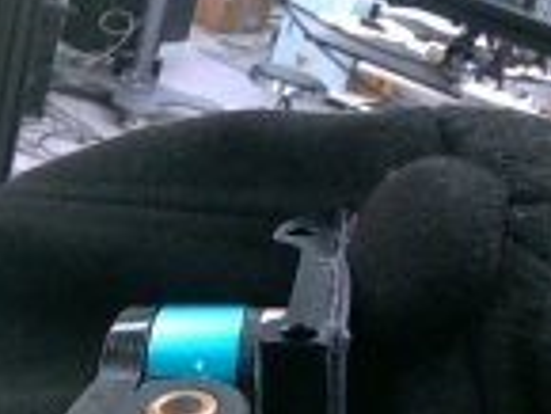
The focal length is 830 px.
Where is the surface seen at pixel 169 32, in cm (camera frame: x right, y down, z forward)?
(-47.7, -80.1, 391.6)

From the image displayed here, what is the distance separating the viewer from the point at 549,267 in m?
0.102

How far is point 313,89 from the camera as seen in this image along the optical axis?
3.712 m

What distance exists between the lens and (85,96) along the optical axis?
138.43 inches

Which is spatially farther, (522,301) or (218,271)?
(218,271)

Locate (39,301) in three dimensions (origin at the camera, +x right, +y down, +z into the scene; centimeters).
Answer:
(-4.7, 1.9, 17.1)

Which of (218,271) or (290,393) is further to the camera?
(218,271)

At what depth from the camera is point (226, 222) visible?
0.164 meters

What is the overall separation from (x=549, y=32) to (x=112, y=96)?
2.737 m

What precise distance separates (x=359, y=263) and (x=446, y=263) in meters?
0.013

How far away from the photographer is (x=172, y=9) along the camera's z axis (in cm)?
384.5

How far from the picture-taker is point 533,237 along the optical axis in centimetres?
10.8

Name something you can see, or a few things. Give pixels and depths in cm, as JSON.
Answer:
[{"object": "cap", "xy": [435, 233], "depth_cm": 10.1}]

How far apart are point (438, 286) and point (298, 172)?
0.073 metres

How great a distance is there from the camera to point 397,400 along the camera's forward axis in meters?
0.093

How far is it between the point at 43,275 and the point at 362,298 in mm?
90

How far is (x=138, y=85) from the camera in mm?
3638

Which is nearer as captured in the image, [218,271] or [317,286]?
[317,286]
